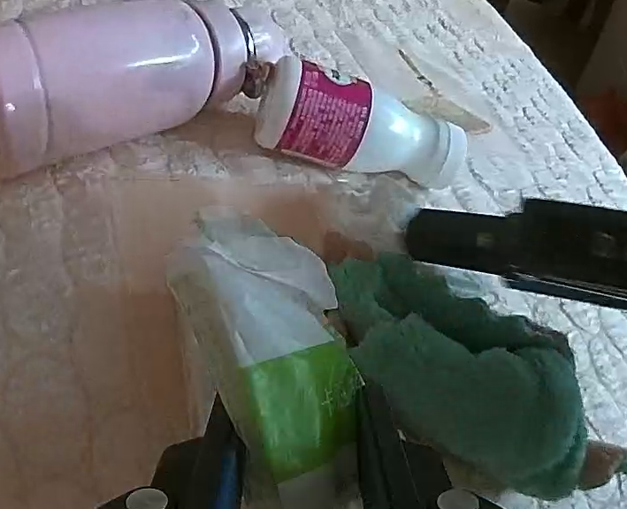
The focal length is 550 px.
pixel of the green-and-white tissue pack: 281,367
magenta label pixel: 352,124
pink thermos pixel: 104,79
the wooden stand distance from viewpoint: Not visible.
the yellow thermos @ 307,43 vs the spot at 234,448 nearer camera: Not in view.
